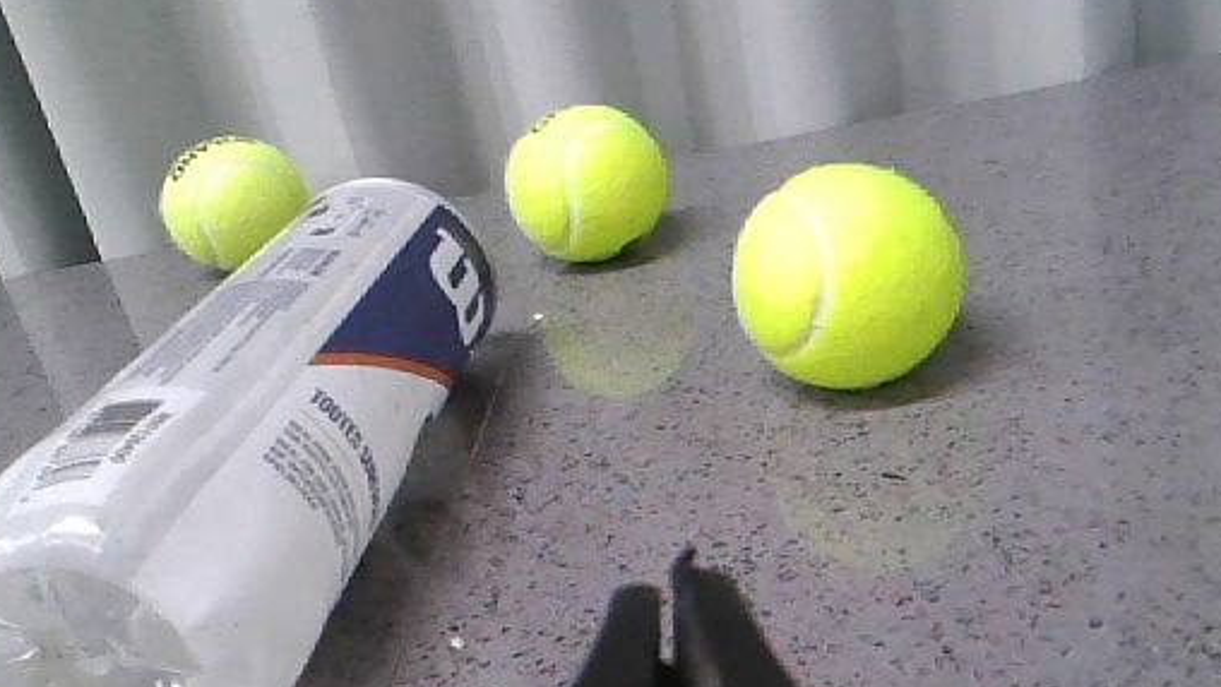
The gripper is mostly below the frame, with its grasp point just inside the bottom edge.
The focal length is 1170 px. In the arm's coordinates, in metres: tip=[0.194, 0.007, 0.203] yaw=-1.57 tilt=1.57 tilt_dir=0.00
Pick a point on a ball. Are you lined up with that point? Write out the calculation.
Ball: pixel (849, 275)
Where the gripper would land if lowered vertically: below the image
Gap right in the image ≈ 0.043 m
Gap up in the image ≈ 0.203 m
Image right, in the arm's axes = (cos(yaw), sin(yaw)) = (cos(-1.57), sin(-1.57)) = (0.001, -1.000)
Image up, in the arm's axes = (-sin(yaw), cos(yaw)) = (1.000, 0.001)
Move = gap right × image right + gap up × image up = 0.043 × (0.001, -1.000) + 0.203 × (1.000, 0.001) = (0.203, -0.043) m
Goal = tip + move = (0.194, 0.007) + (0.203, -0.043) = (0.397, -0.036) m
Length of the move = √(0.203² + (-0.043)²) = 0.208 m
Lined up (within 0.02 m)? 0.208 ≥ 0.02, so no
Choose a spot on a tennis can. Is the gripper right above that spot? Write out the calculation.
Tennis can: pixel (229, 452)
Where the gripper would land if lowered vertically: below the image
Gap right in the image ≈ -0.100 m
Gap up in the image ≈ 0.132 m
Image right, in the arm's axes = (cos(yaw), sin(yaw)) = (cos(-1.57), sin(-1.57)) = (0.001, -1.000)
Image up, in the arm's axes = (-sin(yaw), cos(yaw)) = (1.000, 0.001)
Move = gap right × image right + gap up × image up = -0.100 × (0.001, -1.000) + 0.132 × (1.000, 0.001) = (0.132, 0.100) m
Goal = tip + move = (0.194, 0.007) + (0.132, 0.100) = (0.326, 0.107) m
Length of the move = √(0.132² + 0.100²) = 0.166 m
Lined up (within 0.02 m)? 0.166 ≥ 0.02, so no
